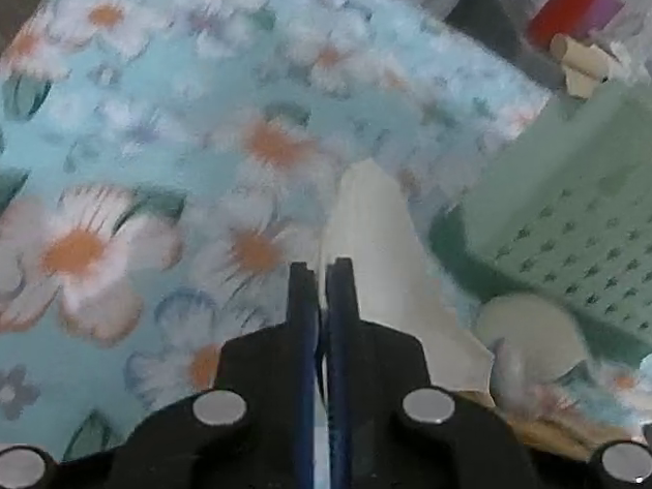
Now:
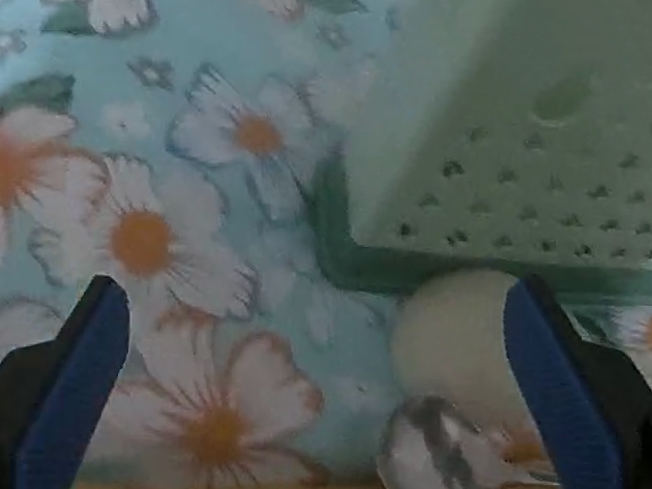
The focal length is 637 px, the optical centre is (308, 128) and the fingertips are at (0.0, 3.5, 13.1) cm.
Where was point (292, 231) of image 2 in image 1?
[426, 243]
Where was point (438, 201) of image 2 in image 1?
[528, 234]
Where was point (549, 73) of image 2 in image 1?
[609, 168]
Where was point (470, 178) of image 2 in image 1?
[551, 223]
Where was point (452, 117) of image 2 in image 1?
[557, 180]
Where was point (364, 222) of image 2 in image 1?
[482, 240]
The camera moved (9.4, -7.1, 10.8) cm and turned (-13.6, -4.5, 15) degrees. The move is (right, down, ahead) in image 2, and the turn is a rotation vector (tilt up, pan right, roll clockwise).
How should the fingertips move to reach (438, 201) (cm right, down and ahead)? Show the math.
Same point in image 1: (528, 234)
Lens distortion: small
Without the rotation = (528, 234) rotated by (13.6, 4.5, -15) degrees = (586, 15)
Parallax in y = 15 - 201 = -186 px
Pixels from centre = 15 - 128 = -113 px
Depth = (focal length × move down - pixels from centre × move ahead) / parallax = (637 × (-7.1) - (-113) × 10.8) / (-186) = (-4522.7 - (-1220.4)) / (-186) = -3302.3 / (-186) = 17.8 cm
Right of the camera = (x - centre x) × depth / focal length = (438 - 308) × 17.8 / 637 = 3.6 cm
Down from the camera = (y - centre y) × depth / focal length = (201 - 128) × 17.8 / 637 = 2.0 cm
Offset = (right, down, depth) - fingertips = (3.6, 2.0, 17.8) - (0.0, 3.5, 13.1) = (3.6, -1.5, 4.7) cm
Between the fingers? no
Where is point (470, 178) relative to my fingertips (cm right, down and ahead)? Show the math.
Same point in image 1: (551, 223)
Lens distortion: noticeable, but triangulation still works here
Without the rotation = (551, 223) rotated by (13.6, 4.5, -15) degrees = (608, -2)
Parallax in y = -2 - 178 = -180 px
Pixels from centre = -2 - 128 = -130 px
Depth = (focal length × move down - pixels from centre × move ahead) / parallax = (637 × (-7.1) - (-130) × 10.8) / (-180) = (-4522.7 - (-1404)) / (-180) = -3118.7 / (-180) = 17.3 cm
Right of the camera = (x - centre x) × depth / focal length = (470 - 308) × 17.3 / 637 = 4.4 cm
Down from the camera = (y - centre y) × depth / focal length = (178 - 128) × 17.3 / 637 = 1.4 cm
Offset = (right, down, depth) - fingertips = (4.4, 1.4, 17.3) - (0.0, 3.5, 13.1) = (4.4, -2.1, 4.2) cm
Between the fingers? no
